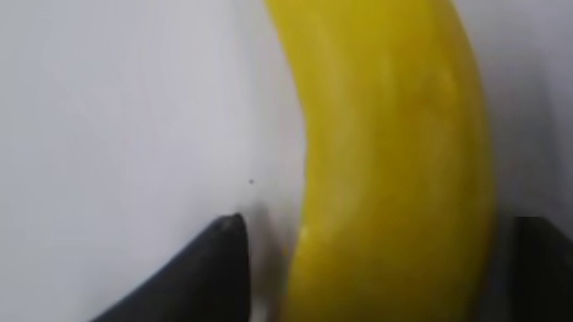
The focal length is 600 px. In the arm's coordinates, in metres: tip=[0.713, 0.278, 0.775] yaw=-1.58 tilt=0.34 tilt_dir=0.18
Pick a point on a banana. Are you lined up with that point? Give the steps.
Banana: at (386, 156)
Where the gripper would land: (381, 263)
Gap right in the picture: about 0.002 m
Gap up in the picture: about 0.025 m
Picture right, in the arm's axes = (cos(yaw), sin(yaw)) = (cos(-1.58), sin(-1.58)) = (-0.009, -1.000)
Picture up, in the arm's axes = (-sin(yaw), cos(yaw)) = (1.000, -0.009)
Move = gap right * picture right + gap up * picture up = 0.002 * (-0.009, -1.000) + 0.025 * (1.000, -0.009) = (0.025, -0.002) m
New position = tip + move = (0.713, 0.278) + (0.025, -0.002) = (0.738, 0.276) m
Distance to move = sqrt(0.025^2 + (-0.002)^2) = 0.025 m
Lined up (within 0.02 m)? 0.025 >= 0.02, so no
